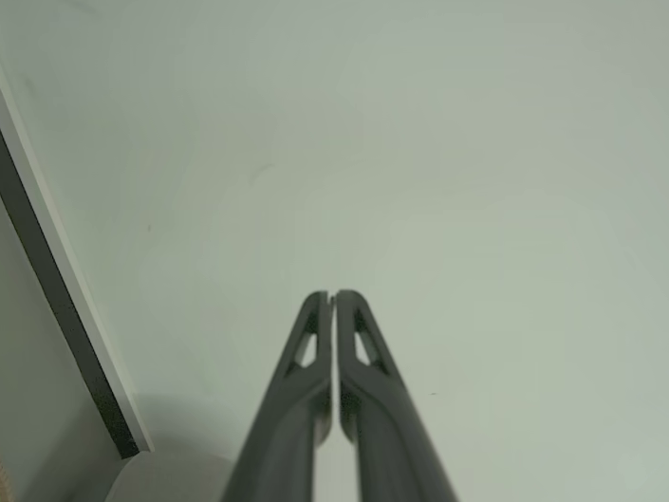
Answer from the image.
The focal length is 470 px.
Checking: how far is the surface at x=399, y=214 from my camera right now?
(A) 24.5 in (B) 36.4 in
A
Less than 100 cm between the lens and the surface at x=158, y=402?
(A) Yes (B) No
A
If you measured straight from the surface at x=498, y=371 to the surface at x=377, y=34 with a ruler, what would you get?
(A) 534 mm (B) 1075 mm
A
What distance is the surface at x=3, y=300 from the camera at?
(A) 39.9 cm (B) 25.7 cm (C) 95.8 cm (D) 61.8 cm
D
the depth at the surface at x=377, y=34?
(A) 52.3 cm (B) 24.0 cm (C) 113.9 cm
A
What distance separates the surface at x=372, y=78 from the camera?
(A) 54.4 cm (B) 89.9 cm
A
